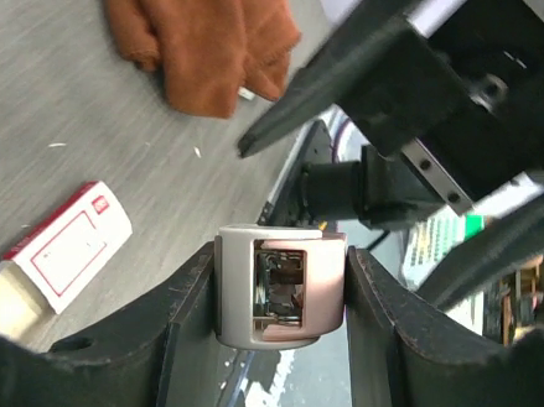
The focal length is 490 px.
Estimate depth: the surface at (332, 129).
approx. 613 mm
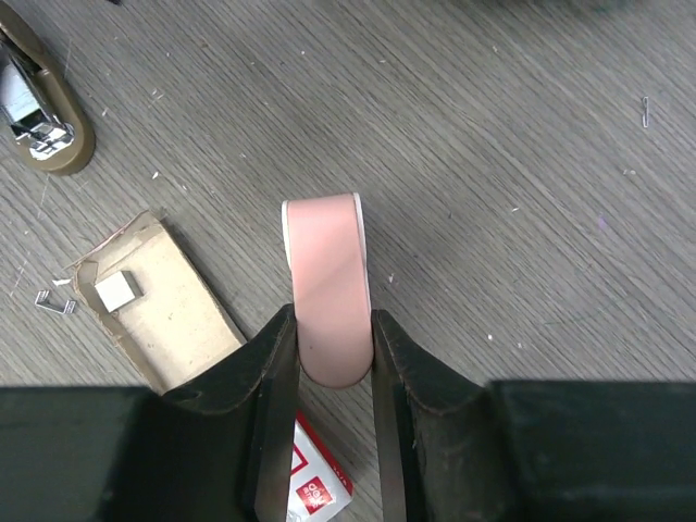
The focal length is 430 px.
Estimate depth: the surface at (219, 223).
approx. 171 mm
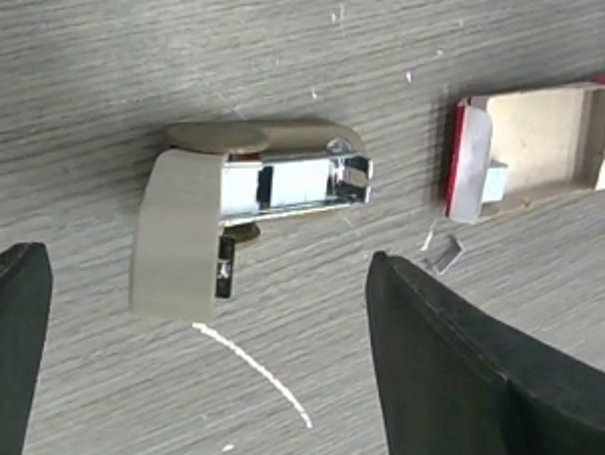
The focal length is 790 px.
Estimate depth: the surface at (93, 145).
approx. 194 mm
